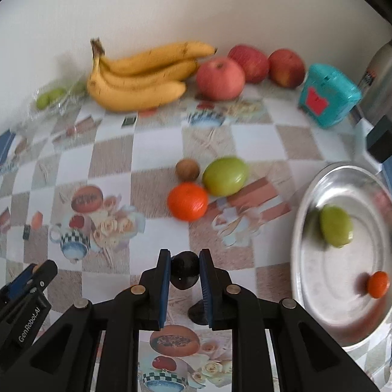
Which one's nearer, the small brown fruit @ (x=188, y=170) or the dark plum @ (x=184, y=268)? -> The dark plum
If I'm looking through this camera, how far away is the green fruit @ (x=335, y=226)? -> 154 mm
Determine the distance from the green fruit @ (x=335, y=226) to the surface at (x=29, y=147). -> 531 mm
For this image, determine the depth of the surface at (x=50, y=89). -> 274 mm
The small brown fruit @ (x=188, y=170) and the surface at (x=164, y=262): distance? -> 112 mm
